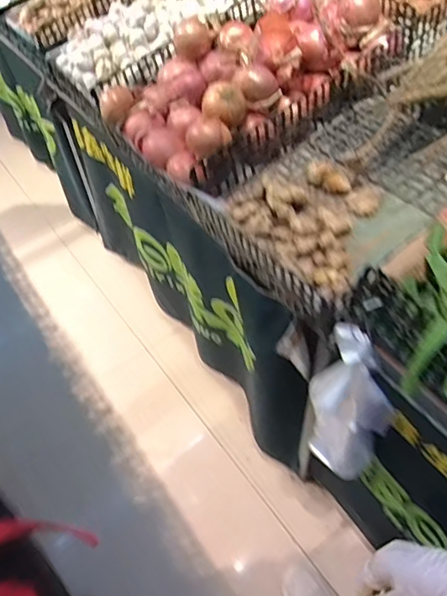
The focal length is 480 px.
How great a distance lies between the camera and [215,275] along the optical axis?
1119 mm

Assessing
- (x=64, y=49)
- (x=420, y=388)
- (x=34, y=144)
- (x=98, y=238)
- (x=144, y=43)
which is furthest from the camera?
(x=34, y=144)

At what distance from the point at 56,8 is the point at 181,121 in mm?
834

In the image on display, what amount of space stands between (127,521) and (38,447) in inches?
13.40

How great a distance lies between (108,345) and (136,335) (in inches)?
3.99

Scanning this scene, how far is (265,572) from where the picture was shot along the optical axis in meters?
1.24

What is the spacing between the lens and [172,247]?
1.31 meters

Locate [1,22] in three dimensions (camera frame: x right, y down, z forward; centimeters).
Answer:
(-71.1, -88.4, 150.4)

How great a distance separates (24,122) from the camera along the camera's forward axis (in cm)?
211.1

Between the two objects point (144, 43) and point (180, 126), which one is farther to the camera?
point (144, 43)

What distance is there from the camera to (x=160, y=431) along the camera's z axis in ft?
4.82

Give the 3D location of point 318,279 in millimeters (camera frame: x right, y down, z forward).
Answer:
(157, -30, 794)

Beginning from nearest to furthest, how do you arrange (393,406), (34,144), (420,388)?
(420,388), (393,406), (34,144)

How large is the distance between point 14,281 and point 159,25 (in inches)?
44.44

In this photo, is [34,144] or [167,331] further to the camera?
[34,144]

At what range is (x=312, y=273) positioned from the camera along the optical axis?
0.81 metres

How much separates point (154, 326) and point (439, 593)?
52.27 inches

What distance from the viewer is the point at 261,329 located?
38.84 inches

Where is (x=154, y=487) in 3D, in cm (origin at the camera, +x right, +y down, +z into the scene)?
(-19.8, 54.0, 137.5)

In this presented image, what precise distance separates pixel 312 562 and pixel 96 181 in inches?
50.25

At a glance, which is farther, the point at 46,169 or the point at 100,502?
the point at 46,169

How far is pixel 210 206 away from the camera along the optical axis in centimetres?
86.6

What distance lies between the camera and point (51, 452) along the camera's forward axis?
1418mm
